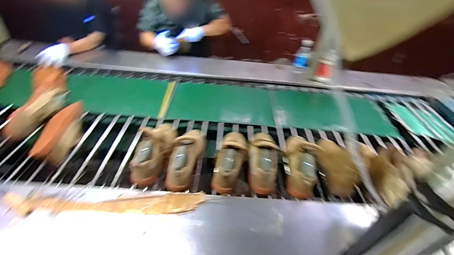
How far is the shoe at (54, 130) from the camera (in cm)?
92.5
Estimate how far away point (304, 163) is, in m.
0.807
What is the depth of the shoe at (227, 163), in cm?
87.9
